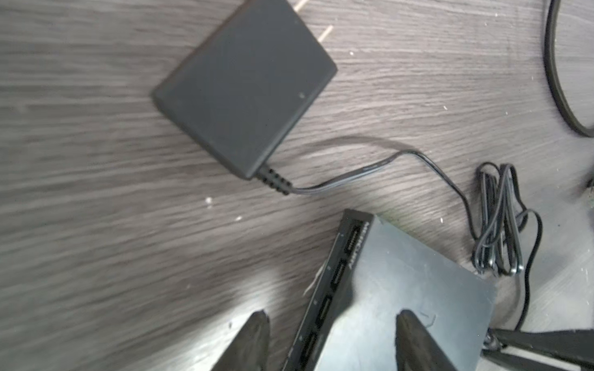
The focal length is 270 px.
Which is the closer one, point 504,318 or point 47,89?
point 47,89

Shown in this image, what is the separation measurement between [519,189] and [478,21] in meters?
0.111

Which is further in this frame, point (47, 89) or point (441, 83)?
point (441, 83)

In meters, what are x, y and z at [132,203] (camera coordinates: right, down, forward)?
(-0.053, 0.005, 0.097)

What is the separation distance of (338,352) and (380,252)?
0.038 meters

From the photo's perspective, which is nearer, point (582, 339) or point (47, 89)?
point (47, 89)

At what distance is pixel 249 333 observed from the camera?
8.3 cm

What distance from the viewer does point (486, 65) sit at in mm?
164

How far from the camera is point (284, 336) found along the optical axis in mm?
122

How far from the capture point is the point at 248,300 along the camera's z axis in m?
0.115

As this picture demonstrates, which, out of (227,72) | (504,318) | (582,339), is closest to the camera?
(227,72)

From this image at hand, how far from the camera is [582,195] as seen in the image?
0.233m

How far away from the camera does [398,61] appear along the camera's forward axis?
0.135 meters

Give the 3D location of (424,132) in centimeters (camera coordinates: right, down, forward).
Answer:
(7.3, -2.9, 14.6)

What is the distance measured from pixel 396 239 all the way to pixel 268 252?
5.3 cm

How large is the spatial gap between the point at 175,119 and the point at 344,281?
7.6 cm

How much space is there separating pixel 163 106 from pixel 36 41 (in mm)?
44

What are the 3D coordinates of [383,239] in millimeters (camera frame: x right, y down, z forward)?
(35, 20, 107)

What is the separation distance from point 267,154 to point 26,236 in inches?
2.80

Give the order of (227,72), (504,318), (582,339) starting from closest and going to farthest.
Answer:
1. (227,72)
2. (582,339)
3. (504,318)

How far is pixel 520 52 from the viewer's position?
0.179m

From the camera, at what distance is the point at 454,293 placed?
12.5 centimetres

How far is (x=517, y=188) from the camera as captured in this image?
17.4 cm
